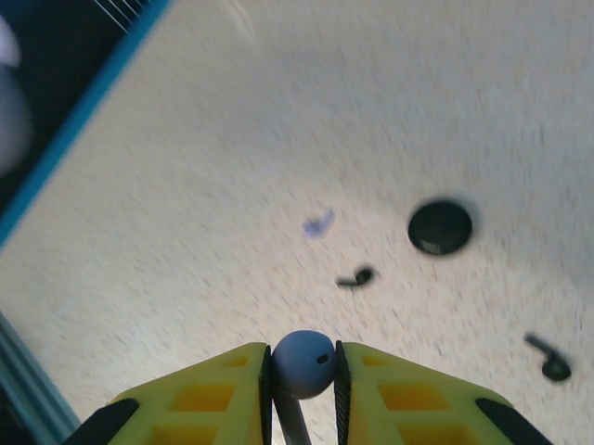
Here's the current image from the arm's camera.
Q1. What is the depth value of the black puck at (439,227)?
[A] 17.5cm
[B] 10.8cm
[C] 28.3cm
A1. C

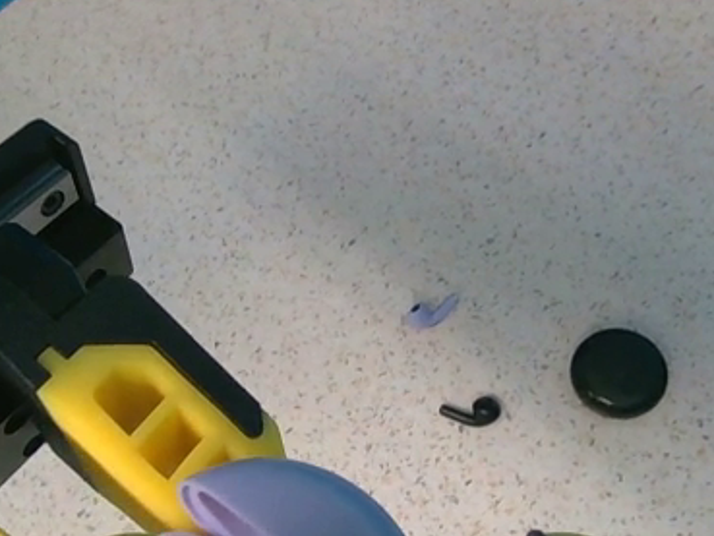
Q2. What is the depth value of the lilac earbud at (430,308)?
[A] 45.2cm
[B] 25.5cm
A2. A

